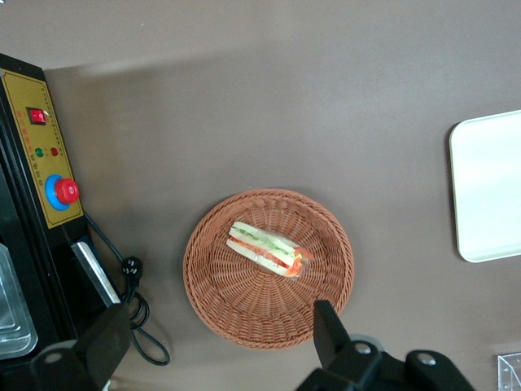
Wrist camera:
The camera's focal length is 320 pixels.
Distance from camera: which is greater, the round reddish-brown wicker basket or the sandwich?
round reddish-brown wicker basket
Would the sandwich make it through a 100 millimeters-wide passage?
Yes.
Give me the direct distance from the cream-beige tray at column 488, row 187 to the red stop button at column 68, row 191. [mm] Number only.
729
how far is it the round reddish-brown wicker basket at column 214, row 286 to the sandwich at column 268, row 248
[mm] Number only.
161
